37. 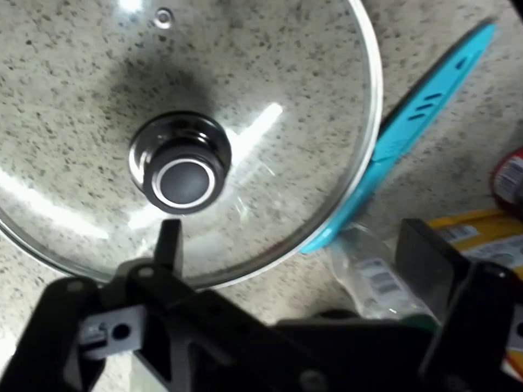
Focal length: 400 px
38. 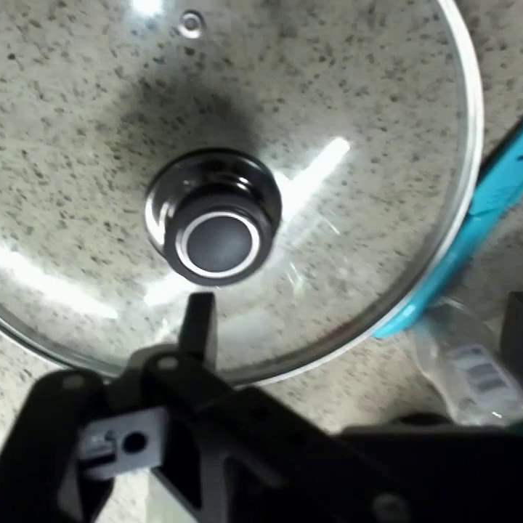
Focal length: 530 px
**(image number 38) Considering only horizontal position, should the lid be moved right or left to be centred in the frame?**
right

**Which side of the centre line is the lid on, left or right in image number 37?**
left

